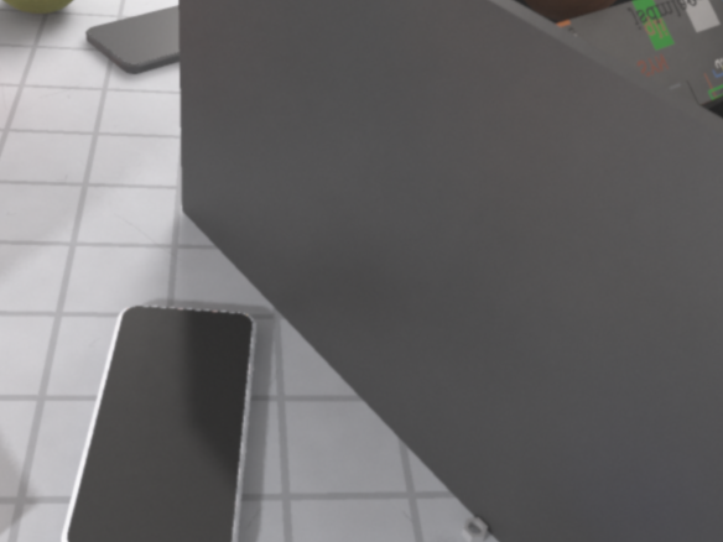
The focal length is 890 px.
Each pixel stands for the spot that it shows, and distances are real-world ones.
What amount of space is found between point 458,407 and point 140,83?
384mm

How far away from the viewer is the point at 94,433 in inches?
15.68

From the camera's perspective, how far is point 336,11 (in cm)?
35.3

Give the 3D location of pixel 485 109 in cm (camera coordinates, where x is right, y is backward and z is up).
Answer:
(4.2, -30.6, 5.5)

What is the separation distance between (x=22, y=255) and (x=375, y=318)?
0.215m

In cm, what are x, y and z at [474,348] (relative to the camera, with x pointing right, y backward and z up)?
(4.5, -35.8, -3.1)

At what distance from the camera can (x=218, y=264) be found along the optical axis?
1.662ft

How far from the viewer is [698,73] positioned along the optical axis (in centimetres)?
44.7

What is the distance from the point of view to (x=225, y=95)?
17.56 inches

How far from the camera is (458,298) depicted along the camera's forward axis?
1.163 feet

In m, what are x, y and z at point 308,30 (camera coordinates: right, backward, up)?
(-0.022, -0.371, 0.100)

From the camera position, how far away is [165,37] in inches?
26.81

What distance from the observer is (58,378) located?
0.430 meters

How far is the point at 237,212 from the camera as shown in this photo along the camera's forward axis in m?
0.481

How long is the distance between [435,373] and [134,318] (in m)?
0.165

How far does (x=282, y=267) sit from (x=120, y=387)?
102 mm

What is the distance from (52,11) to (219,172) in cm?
30.9
